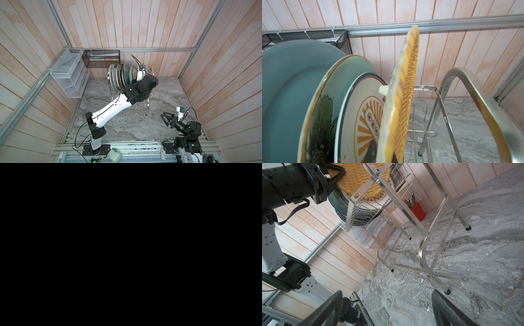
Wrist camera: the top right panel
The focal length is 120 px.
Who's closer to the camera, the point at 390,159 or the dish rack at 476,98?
The point at 390,159
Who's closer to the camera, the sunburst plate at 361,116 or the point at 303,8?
The sunburst plate at 361,116
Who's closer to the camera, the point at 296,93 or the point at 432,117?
The point at 296,93
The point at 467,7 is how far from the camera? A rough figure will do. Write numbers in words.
Seventeen inches
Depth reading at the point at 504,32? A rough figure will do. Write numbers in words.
Twenty inches
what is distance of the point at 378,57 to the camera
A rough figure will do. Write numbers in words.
Twenty-one inches
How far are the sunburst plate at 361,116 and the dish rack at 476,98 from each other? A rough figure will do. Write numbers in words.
Five inches
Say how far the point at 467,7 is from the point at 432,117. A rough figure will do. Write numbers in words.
Sixteen inches
